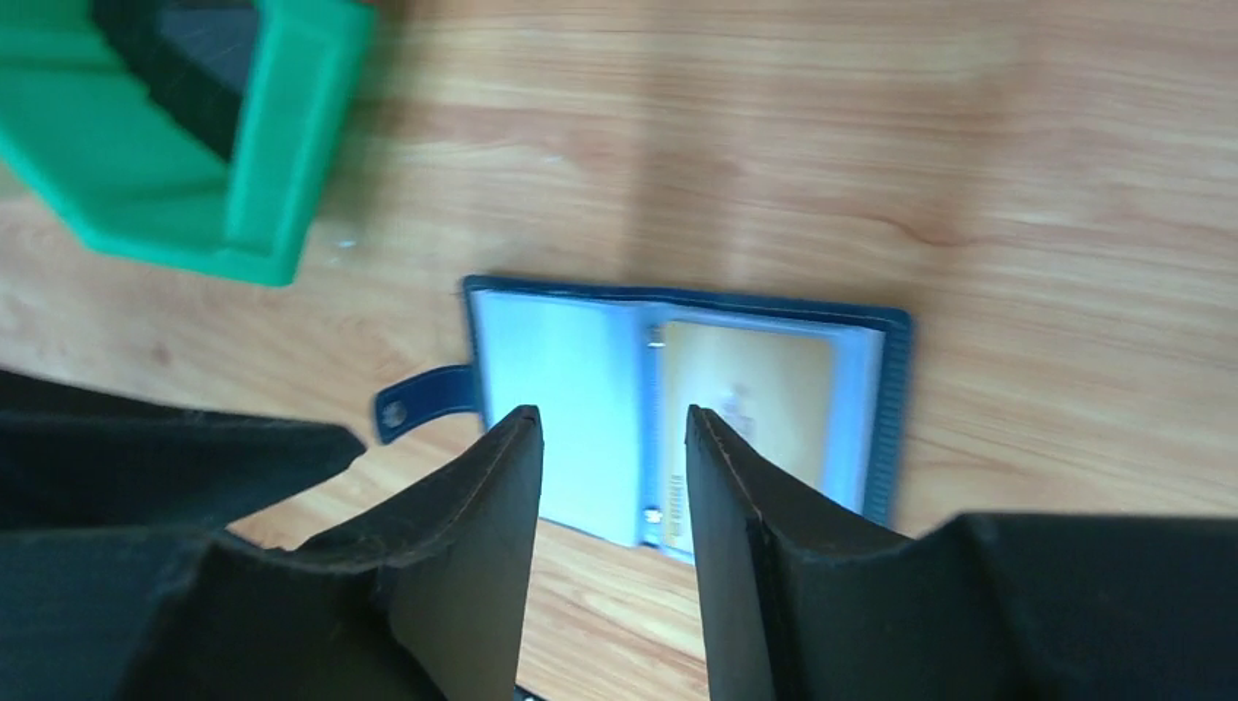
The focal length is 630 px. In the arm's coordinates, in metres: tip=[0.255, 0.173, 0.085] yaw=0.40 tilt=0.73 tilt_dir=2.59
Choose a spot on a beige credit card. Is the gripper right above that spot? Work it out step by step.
Beige credit card: at (749, 373)
Where the gripper would land: (689, 348)
Error right in the image: about 0.020 m
Error up in the image: about -0.006 m
Image right, in the arm's axes = (cos(yaw), sin(yaw)) = (cos(0.40), sin(0.40)) = (0.921, 0.389)
Image up, in the arm's axes = (-sin(yaw), cos(yaw)) = (-0.389, 0.921)
Move = error right * image right + error up * image up = 0.020 * (0.921, 0.389) + (-0.006) * (-0.389, 0.921) = (0.021, 0.002) m
Goal = tip + move = (0.255, 0.173) + (0.021, 0.002) = (0.276, 0.175) m
Length of the move = sqrt(0.021^2 + 0.002^2) = 0.021 m
Lined up (within 0.02 m)? 0.021 >= 0.02, so no
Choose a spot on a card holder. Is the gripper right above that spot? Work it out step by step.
Card holder: at (608, 354)
Where the gripper would land: (689, 348)
Error right in the image: about -0.030 m
Error up in the image: about -0.006 m
Image right, in the arm's axes = (cos(yaw), sin(yaw)) = (cos(0.40), sin(0.40)) = (0.921, 0.389)
Image up, in the arm's axes = (-sin(yaw), cos(yaw)) = (-0.389, 0.921)
Move = error right * image right + error up * image up = -0.030 * (0.921, 0.389) + (-0.006) * (-0.389, 0.921) = (-0.025, -0.017) m
Goal = tip + move = (0.255, 0.173) + (-0.025, -0.017) = (0.230, 0.156) m
Length of the move = sqrt((-0.025)^2 + (-0.017)^2) = 0.030 m
Lined up (within 0.02 m)? 0.030 >= 0.02, so no
